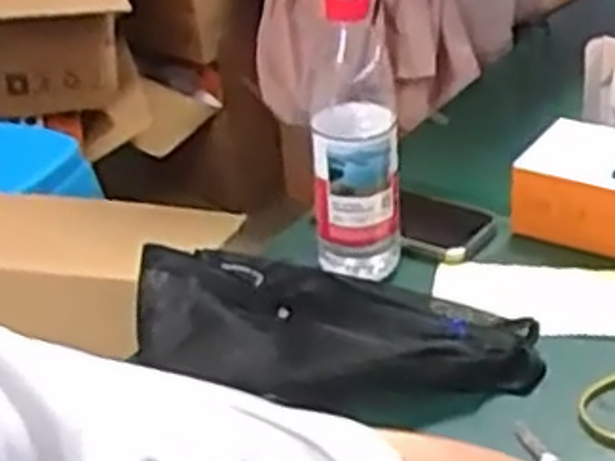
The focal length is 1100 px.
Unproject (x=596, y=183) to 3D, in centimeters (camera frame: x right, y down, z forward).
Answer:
(22.6, -3.7, 84.4)

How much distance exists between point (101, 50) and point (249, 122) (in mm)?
459

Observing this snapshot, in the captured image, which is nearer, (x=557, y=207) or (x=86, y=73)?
(x=557, y=207)

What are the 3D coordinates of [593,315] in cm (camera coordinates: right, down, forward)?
(22.1, 6.6, 83.4)

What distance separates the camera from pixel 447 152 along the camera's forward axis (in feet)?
3.584

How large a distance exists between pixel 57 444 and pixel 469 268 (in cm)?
65.4

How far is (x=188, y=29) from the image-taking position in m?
2.467

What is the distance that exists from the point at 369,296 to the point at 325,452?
1.554 feet

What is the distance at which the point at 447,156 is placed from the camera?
108.6 centimetres

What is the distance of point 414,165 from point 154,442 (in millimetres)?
832

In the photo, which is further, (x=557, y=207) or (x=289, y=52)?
(x=289, y=52)

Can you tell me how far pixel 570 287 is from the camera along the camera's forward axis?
845 millimetres

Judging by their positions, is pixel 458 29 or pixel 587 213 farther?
pixel 458 29

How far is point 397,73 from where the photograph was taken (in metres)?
1.162

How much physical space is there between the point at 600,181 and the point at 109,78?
148.7 cm

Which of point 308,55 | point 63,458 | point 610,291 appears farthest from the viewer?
point 308,55

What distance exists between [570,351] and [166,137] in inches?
68.33

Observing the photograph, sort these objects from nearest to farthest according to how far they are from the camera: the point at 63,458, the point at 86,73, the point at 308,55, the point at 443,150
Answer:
1. the point at 63,458
2. the point at 443,150
3. the point at 308,55
4. the point at 86,73

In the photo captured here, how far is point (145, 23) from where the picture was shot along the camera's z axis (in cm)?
252.0

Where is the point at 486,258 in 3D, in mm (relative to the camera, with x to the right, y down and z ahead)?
(143, 23, 870)

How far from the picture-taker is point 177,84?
8.191ft

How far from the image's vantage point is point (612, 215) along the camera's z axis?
83.7 centimetres

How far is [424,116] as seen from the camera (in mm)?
1166
